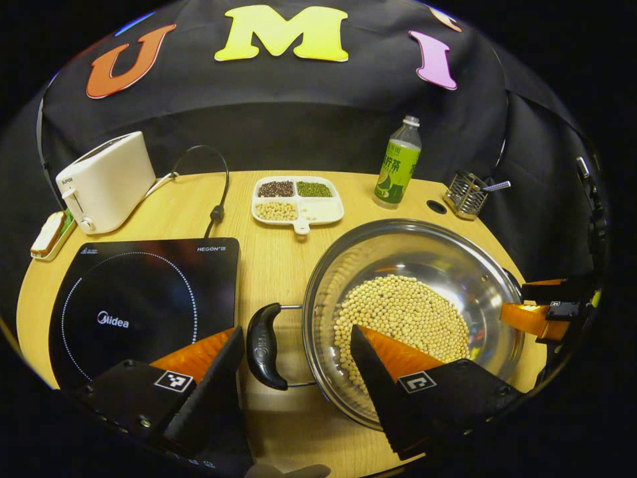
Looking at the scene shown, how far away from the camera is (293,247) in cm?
29.3

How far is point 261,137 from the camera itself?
1.525ft

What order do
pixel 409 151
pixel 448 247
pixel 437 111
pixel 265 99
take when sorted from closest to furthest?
pixel 448 247 → pixel 409 151 → pixel 265 99 → pixel 437 111

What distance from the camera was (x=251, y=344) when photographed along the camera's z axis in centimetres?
12.6

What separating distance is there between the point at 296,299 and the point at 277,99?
0.492 metres

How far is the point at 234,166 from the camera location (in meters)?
0.501

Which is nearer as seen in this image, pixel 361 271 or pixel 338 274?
pixel 338 274

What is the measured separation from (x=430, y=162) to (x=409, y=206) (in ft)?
1.193

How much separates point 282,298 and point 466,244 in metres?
0.244

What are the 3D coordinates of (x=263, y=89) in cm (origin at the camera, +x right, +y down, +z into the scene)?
(-12.1, -40.2, 37.3)

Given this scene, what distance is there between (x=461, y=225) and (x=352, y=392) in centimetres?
42.2

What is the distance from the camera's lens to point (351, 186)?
0.438 metres

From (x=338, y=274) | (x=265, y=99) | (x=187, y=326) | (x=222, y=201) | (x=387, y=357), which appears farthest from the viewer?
(x=265, y=99)

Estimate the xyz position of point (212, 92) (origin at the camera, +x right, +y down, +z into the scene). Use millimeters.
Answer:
(-242, -396, 338)

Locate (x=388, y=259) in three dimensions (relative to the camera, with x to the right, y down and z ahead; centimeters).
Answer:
(8.7, 2.9, 25.2)

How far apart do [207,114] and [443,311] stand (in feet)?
2.080

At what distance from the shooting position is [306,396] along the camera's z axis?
150 millimetres

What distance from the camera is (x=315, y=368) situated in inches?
4.41

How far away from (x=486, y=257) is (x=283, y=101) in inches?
21.15

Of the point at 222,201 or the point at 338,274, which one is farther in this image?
the point at 222,201

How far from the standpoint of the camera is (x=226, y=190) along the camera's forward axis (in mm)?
377

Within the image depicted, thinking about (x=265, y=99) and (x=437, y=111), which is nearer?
(x=265, y=99)

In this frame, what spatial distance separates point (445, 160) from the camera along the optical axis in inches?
24.34
